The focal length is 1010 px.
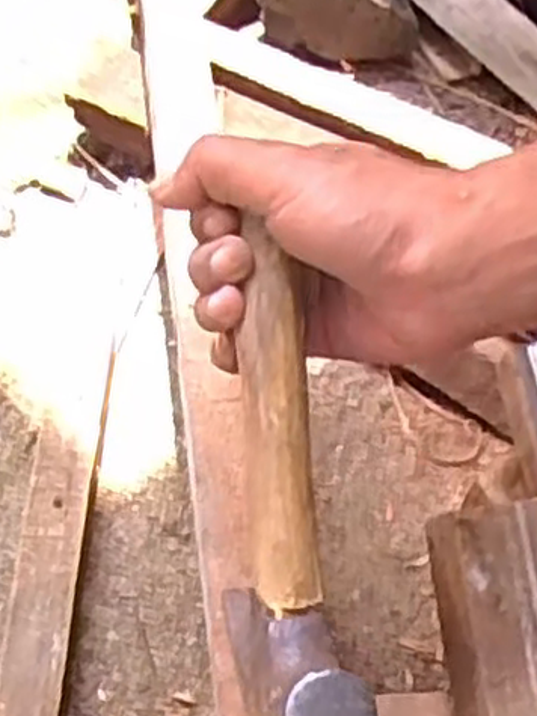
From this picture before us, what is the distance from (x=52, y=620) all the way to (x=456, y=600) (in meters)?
0.204

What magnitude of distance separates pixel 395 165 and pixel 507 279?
0.054m

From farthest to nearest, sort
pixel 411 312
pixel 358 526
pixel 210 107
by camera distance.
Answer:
pixel 210 107, pixel 358 526, pixel 411 312

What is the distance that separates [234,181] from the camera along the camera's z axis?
14.23 inches

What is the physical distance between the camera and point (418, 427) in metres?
0.625

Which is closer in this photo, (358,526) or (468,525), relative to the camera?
(468,525)

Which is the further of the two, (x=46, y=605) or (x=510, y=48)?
(x=510, y=48)

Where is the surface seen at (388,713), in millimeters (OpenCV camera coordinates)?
(55, 161, 448)

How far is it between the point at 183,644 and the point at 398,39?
500mm

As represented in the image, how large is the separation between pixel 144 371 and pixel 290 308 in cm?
26.2

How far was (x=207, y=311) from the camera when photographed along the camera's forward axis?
1.255ft

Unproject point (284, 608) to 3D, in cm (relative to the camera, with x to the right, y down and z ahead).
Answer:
(0.6, 9.1, 36.4)

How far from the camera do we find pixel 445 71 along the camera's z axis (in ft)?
2.677

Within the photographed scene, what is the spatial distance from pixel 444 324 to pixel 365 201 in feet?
0.165

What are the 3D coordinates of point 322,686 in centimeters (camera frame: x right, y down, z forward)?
(1.7, 10.5, 31.5)

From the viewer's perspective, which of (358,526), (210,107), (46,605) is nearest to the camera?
(46,605)

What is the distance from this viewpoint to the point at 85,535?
55.5 centimetres

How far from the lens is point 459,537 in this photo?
44.0 centimetres

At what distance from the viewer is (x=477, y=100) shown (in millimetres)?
802

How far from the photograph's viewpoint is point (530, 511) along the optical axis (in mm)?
454

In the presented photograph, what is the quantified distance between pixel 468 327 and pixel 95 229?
42.2 cm

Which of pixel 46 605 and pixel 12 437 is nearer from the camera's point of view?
pixel 46 605

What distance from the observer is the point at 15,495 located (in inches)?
22.53
